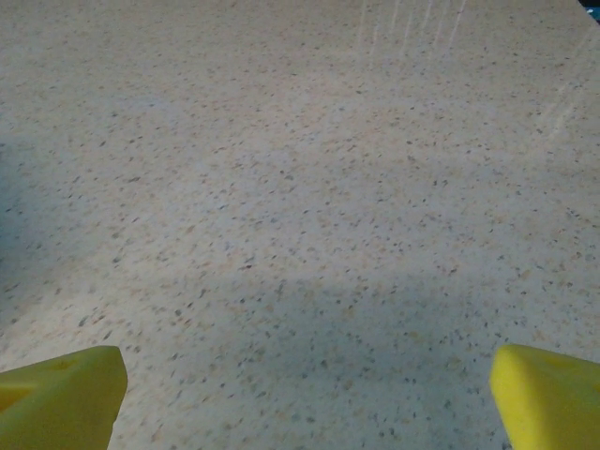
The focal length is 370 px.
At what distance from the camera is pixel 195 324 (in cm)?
18.2

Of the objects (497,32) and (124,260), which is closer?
(124,260)

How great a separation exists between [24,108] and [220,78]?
153mm

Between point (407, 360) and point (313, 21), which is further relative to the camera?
point (313, 21)

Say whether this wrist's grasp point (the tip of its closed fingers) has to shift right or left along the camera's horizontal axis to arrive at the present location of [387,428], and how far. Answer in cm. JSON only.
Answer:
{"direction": "right", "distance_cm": 3.5}

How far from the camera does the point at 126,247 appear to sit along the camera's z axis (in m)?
0.208

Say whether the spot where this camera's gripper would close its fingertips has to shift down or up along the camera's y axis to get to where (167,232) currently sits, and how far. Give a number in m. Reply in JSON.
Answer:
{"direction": "up", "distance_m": 0.033}

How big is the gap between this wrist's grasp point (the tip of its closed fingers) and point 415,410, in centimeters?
9.4

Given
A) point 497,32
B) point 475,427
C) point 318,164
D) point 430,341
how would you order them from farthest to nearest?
1. point 497,32
2. point 318,164
3. point 430,341
4. point 475,427

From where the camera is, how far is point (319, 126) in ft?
0.883

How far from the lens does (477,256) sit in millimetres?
205

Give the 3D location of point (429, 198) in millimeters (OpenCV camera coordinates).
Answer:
(80, -19, 230)

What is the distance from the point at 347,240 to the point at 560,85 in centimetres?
24.1

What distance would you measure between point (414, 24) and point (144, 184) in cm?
29.9

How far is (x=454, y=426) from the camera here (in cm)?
15.6

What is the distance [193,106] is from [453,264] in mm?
219

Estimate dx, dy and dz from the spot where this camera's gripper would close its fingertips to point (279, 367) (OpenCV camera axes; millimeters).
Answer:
(-11, 30, 77)

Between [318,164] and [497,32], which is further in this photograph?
[497,32]

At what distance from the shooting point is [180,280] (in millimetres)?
197

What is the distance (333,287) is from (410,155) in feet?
0.377

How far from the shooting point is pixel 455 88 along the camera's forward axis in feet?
0.971

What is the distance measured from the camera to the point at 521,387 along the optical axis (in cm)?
8.1

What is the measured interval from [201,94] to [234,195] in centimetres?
11.3

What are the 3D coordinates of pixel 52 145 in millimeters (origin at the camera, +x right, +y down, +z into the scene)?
(-177, -59, 258)

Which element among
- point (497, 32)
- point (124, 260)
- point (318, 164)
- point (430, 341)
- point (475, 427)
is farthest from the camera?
point (497, 32)

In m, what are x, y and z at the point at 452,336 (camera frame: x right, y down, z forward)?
(0.074, 0.053, 0.179)

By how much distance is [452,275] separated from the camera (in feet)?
0.650
